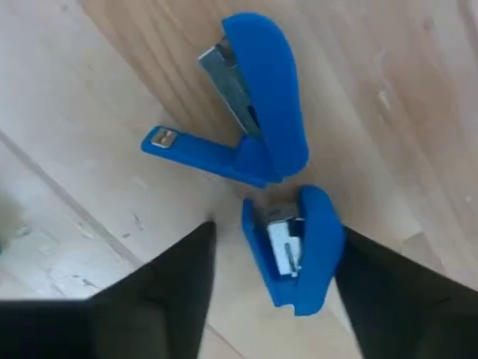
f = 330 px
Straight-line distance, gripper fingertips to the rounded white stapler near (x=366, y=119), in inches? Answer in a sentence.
I don't see any rounded white stapler in this image.
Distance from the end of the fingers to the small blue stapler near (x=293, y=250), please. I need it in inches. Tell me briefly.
My estimate: 0.7 inches.
